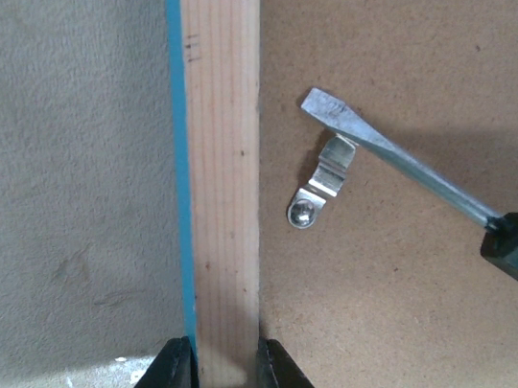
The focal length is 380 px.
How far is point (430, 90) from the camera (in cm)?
9.0
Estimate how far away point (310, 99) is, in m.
0.086
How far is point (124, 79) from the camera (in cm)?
8.1
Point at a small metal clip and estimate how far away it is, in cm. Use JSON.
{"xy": [337, 155], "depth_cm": 9.0}
